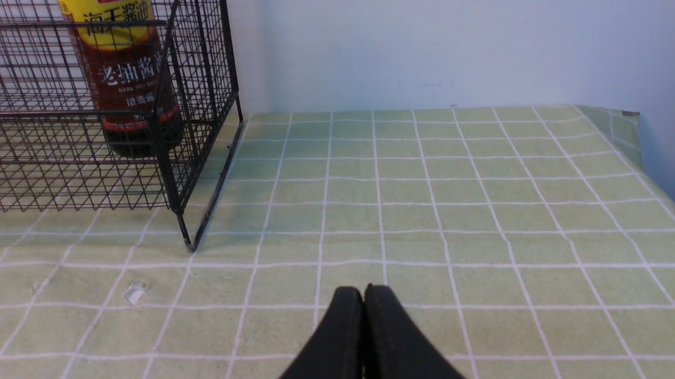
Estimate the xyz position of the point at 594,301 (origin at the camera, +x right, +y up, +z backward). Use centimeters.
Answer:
(16.3, -6.8, -31.8)

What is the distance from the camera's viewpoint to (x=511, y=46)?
535mm

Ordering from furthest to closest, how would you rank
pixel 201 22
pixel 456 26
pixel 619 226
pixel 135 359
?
1. pixel 456 26
2. pixel 201 22
3. pixel 619 226
4. pixel 135 359

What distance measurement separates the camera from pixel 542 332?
298 millimetres

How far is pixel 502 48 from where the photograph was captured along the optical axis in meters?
0.54

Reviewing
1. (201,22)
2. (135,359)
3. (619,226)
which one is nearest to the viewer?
(135,359)

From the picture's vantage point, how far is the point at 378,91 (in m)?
0.57

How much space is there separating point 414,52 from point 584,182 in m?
0.23

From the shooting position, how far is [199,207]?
0.42m

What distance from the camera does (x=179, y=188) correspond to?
40.0cm

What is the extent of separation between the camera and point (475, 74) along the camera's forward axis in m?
0.56

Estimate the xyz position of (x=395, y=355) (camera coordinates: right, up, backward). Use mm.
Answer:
(8, -27, -82)

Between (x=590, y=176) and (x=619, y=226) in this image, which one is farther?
(x=590, y=176)

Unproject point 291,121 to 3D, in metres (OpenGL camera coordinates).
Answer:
(-0.067, 0.091, -0.566)

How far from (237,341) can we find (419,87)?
37.6cm

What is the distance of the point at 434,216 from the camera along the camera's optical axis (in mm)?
403

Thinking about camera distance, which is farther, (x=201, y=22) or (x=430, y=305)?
(x=201, y=22)

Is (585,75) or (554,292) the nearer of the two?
(554,292)

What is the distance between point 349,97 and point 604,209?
303 mm

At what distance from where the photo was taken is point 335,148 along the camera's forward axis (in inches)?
20.04

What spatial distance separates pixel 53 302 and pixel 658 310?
1.337 feet

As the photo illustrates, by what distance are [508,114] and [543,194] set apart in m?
0.17

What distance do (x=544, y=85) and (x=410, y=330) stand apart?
54.0 centimetres
